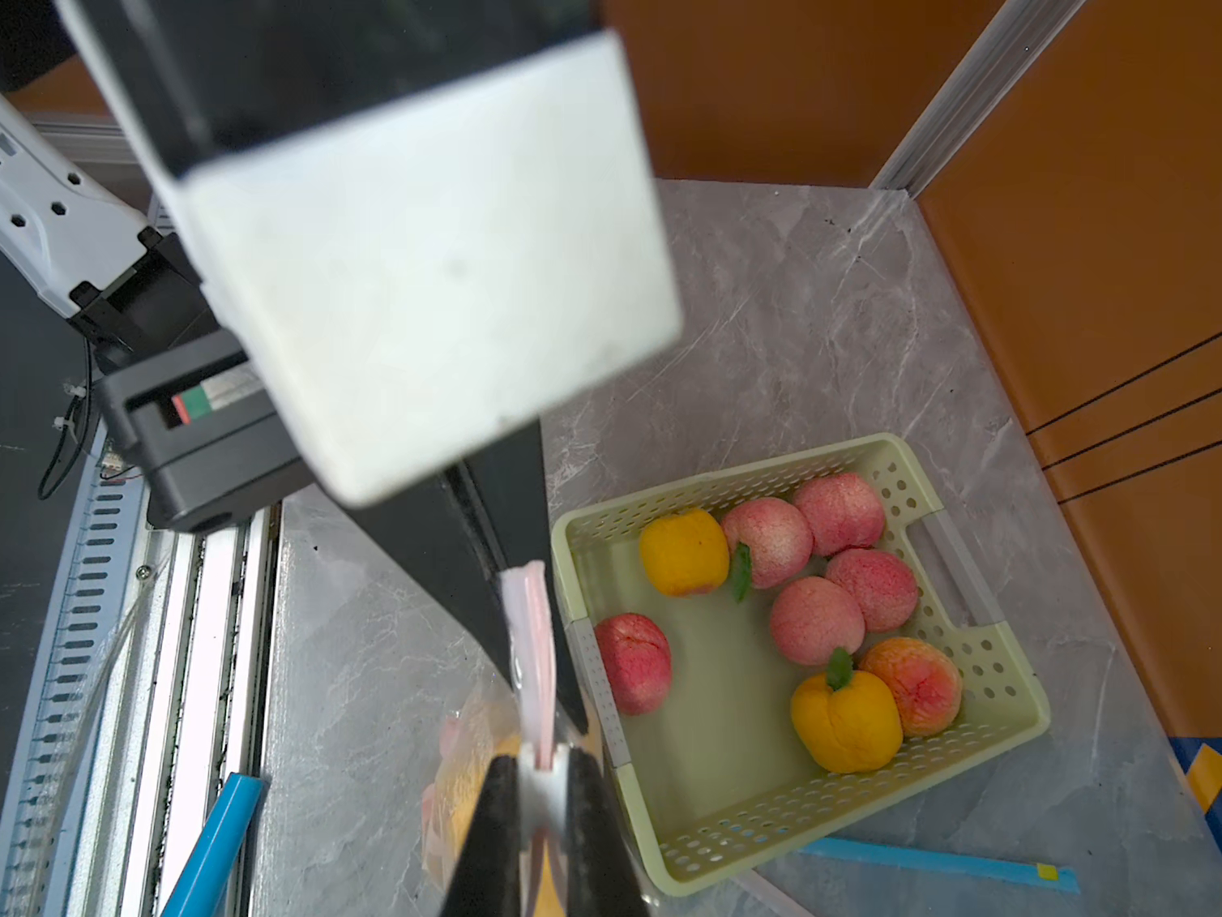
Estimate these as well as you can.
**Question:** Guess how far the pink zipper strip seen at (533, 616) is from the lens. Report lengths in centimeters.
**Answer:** 10.7 centimeters

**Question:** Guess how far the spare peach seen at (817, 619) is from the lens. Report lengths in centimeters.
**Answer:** 38.5 centimeters

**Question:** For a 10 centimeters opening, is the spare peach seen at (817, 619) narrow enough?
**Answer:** Yes

